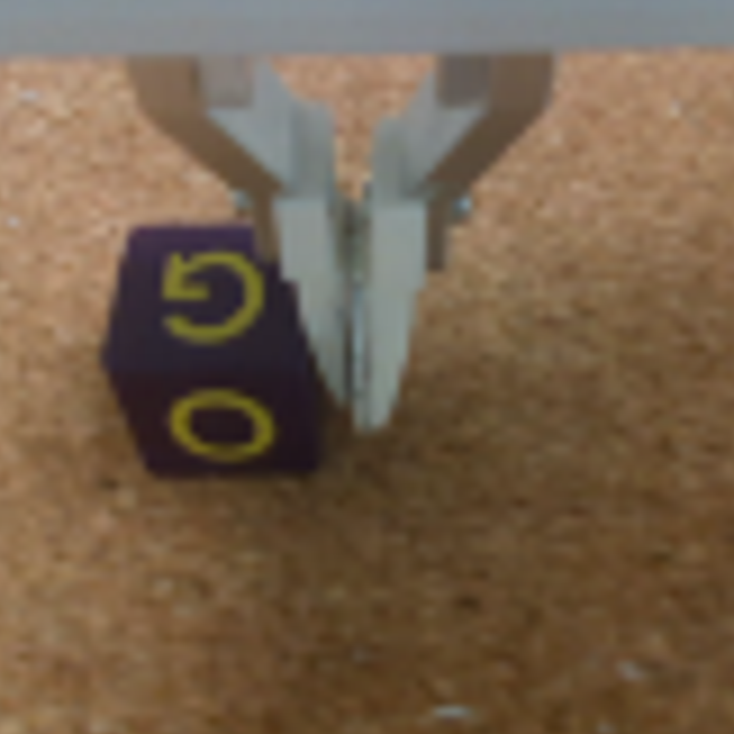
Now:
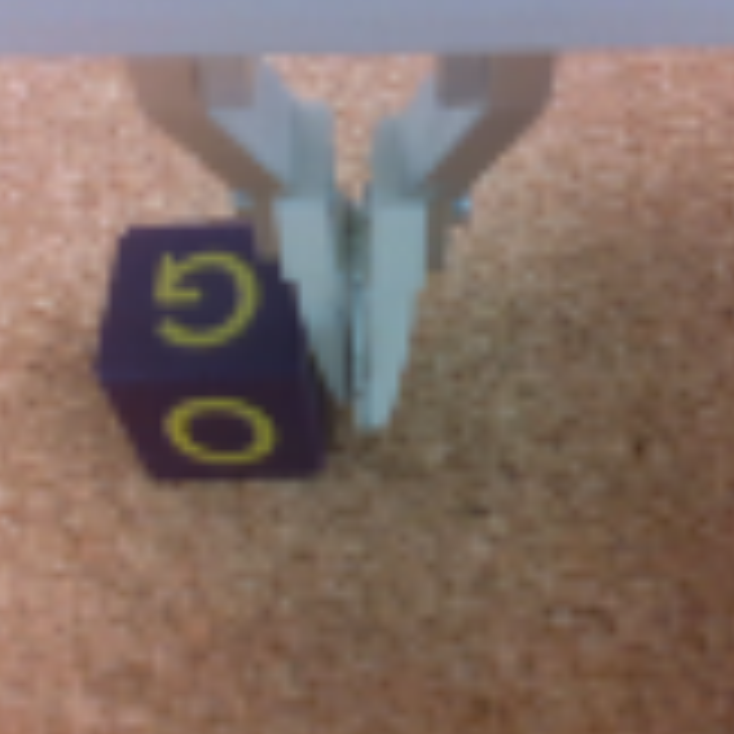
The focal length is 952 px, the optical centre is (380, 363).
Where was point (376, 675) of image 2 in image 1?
out of view
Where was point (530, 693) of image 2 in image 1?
[112, 656]
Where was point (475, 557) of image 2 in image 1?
[96, 529]
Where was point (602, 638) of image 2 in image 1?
[196, 606]
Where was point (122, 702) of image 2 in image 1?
out of view
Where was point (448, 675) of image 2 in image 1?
[38, 638]
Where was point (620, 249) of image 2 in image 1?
hidden
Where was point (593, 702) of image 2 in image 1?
[170, 664]
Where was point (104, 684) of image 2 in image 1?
out of view
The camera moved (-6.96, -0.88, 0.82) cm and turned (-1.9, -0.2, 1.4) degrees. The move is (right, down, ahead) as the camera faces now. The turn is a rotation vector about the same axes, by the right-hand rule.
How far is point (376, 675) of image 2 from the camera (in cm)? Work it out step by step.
Same point in image 1: out of view, so can't triangulate
Depth by eye ~ 16.2 cm
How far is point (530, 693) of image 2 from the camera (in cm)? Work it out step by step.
Same point in image 1: (112, 656)
Lens distortion: small
Corrected for the turn = (112, 656) rotated by (1.9, 0.2, -1.4) degrees = (125, 628)
Parallax in x = 125 - 530 = -405 px
Pixels from centre = 125 - 380 = -255 px
Depth = (focal length * move right - pixels from centre * move ahead) / parallax = (952 * (-6.96) - (-255) * 0.82) / (-405) = (-6625.92 - (-209.1)) / (-405) = -6416.82 / (-405) = 15.8 cm
